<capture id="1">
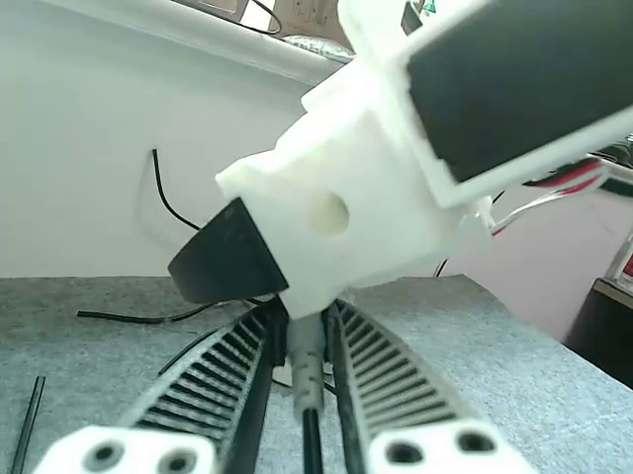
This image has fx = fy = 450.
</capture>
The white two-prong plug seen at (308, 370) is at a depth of 120 millimetres.
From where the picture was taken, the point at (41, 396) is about 313 millimetres away.
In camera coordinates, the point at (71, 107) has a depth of 376 millimetres.
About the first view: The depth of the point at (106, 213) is 425 millimetres.
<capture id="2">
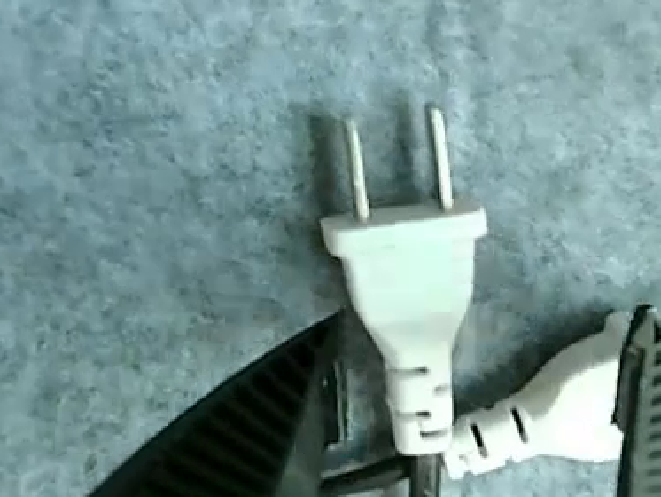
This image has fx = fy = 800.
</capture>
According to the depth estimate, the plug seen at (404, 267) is 115 millimetres from the camera.
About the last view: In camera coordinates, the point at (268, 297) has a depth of 127 millimetres.
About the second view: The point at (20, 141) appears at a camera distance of 117 millimetres.
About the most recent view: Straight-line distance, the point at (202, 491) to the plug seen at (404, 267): 41 millimetres.
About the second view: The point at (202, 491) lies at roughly 93 millimetres from the camera.
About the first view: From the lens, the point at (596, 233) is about 891 millimetres away.
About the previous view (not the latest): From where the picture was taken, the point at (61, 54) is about 357 millimetres away.
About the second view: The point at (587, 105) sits 124 millimetres from the camera.
